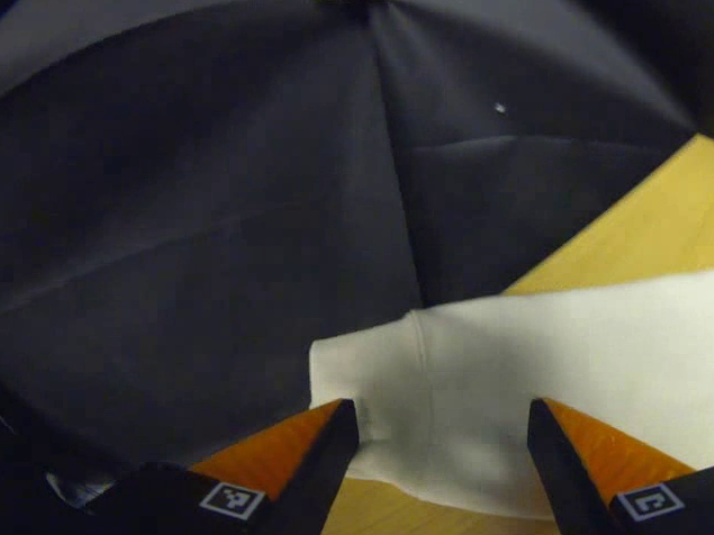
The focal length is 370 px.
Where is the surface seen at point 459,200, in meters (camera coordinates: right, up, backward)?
(0.152, 0.116, -0.519)

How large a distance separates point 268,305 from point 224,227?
150mm

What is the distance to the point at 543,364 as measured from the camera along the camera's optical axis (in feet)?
0.521

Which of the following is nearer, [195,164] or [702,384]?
[702,384]

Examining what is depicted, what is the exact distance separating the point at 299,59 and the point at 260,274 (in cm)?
33.9

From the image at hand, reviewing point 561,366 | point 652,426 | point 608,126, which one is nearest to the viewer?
point 652,426

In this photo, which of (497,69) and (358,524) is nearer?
(358,524)

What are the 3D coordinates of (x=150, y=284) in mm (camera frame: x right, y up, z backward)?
(-307, -29, -465)

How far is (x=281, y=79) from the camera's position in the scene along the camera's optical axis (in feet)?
1.304

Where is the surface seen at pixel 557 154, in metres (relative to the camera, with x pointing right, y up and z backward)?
(0.294, 0.198, -0.457)

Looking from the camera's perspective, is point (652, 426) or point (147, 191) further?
point (147, 191)

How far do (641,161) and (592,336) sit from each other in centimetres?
44.3

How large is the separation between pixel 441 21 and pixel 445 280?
471mm

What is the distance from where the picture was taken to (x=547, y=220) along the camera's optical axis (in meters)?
0.526

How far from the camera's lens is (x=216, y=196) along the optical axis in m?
0.446

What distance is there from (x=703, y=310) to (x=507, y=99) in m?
0.427

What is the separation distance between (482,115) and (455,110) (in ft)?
0.136

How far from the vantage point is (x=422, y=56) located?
41.3 cm

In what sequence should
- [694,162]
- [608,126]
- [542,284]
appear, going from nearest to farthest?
[542,284]
[694,162]
[608,126]

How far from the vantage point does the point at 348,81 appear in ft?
1.390

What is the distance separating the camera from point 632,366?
0.451ft

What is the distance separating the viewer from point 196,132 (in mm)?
395

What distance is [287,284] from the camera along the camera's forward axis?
1.750 ft
